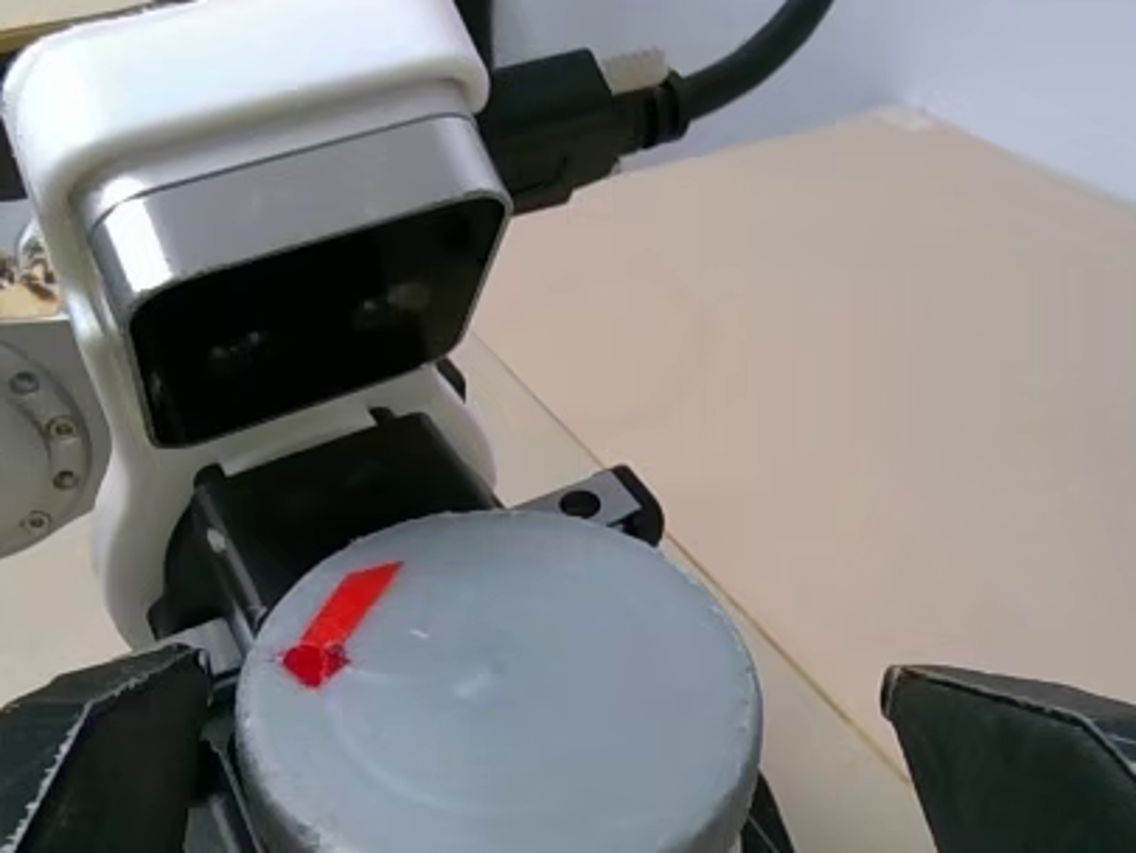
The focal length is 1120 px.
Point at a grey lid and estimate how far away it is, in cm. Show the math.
Location: (517, 778)
Endpoints: (239, 739), (758, 739)
Span in pixels = 758 − 239 = 519 px
Physical span ≈ 4.5 cm
Distance = focal length × physical span ÷ span in pixels = 1120 × 4.5 ÷ 519 = 9.7 cm
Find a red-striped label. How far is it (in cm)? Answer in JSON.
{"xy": [318, 655], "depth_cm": 10.4}
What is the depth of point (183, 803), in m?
0.10
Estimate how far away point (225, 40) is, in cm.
10.4
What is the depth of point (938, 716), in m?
0.09
